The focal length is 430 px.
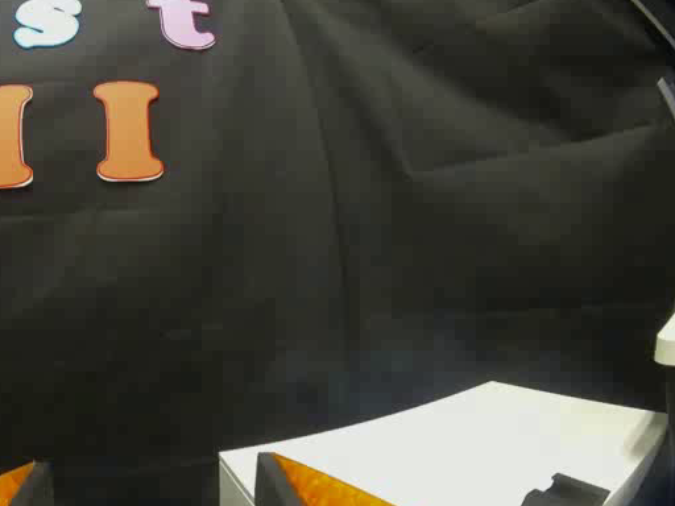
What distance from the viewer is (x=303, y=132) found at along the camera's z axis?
1332 mm

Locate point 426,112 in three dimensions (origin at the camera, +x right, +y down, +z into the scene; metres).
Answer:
(0.286, -0.434, 1.116)

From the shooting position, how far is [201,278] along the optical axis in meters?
1.149

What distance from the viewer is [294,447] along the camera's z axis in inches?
19.43

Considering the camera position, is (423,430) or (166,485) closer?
(423,430)

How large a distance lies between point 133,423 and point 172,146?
94.7cm

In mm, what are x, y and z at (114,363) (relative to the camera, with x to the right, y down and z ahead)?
(-598, 353, 1011)

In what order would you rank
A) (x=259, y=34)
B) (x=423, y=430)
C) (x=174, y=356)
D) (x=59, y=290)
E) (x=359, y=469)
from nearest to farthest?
(x=359, y=469), (x=423, y=430), (x=59, y=290), (x=174, y=356), (x=259, y=34)

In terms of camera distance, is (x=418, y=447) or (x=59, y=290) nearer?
(x=418, y=447)

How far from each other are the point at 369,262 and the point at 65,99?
104.7 cm

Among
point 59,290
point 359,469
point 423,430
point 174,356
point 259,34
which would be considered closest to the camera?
point 359,469

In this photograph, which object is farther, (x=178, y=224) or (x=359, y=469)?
(x=178, y=224)

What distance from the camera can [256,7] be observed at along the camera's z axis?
52.57 inches

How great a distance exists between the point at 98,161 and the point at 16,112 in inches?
12.01

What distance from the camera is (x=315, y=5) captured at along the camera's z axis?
134.2 cm

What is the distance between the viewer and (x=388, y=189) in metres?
1.223

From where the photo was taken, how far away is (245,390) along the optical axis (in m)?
1.206

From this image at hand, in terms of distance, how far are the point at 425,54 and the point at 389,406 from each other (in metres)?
1.163

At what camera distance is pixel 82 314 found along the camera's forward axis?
0.971 meters

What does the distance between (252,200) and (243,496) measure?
986mm

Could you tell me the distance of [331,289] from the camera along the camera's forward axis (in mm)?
1334

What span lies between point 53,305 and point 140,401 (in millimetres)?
410

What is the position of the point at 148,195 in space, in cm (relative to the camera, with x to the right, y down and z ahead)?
(-51.2, -19.0, 108.3)
